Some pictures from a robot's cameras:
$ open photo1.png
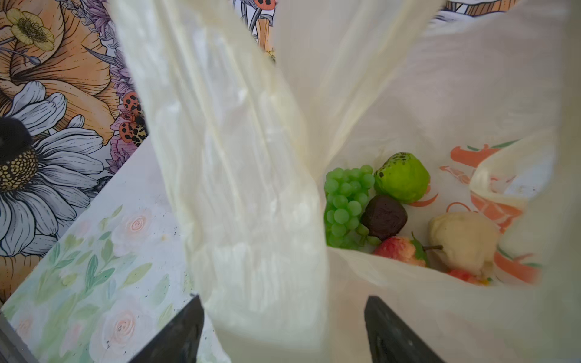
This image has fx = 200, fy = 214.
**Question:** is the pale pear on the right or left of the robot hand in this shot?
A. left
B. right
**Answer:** B. right

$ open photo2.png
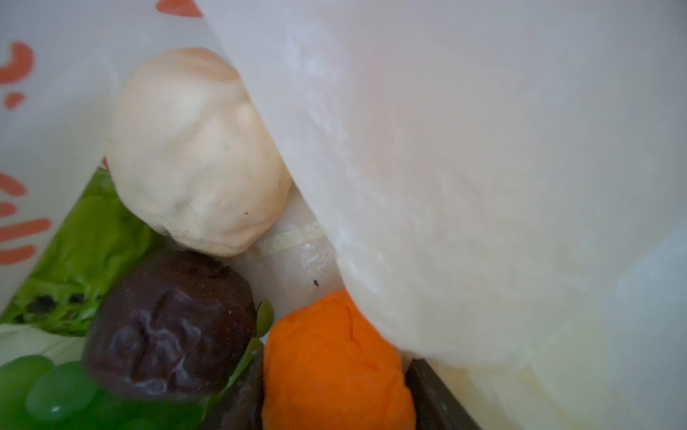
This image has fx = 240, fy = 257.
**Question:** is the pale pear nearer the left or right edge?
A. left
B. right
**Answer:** A. left

